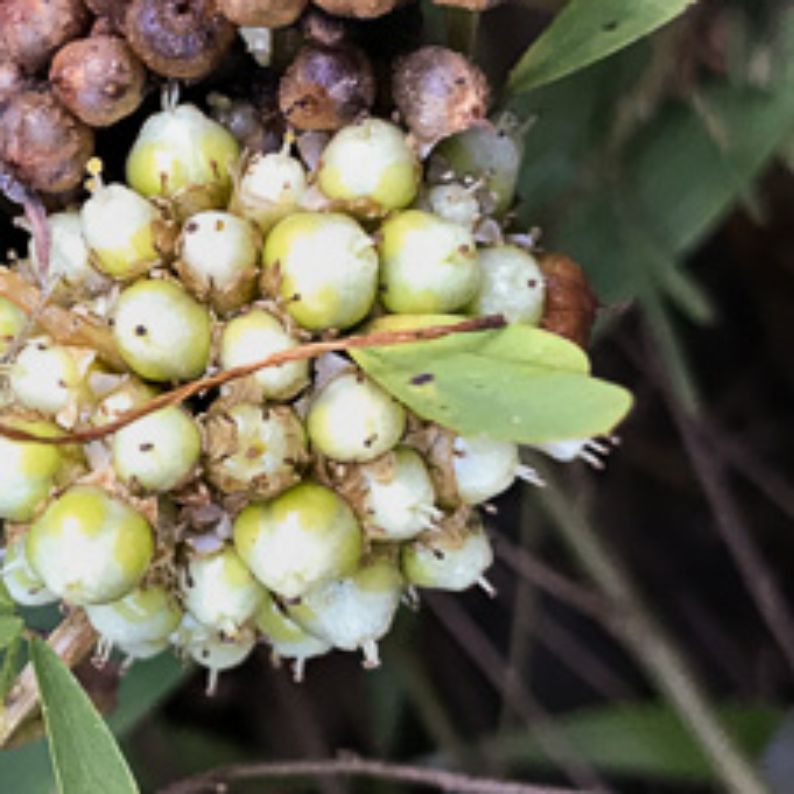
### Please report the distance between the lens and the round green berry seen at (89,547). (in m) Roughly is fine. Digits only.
0.12

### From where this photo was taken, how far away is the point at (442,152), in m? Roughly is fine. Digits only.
0.13

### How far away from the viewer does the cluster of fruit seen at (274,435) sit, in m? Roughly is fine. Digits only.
0.12

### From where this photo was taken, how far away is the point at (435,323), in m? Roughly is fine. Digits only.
0.12

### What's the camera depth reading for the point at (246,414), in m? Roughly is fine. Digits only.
0.12

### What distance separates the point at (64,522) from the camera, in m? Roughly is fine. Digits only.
0.12

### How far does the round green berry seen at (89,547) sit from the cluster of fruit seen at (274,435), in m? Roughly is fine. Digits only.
0.01

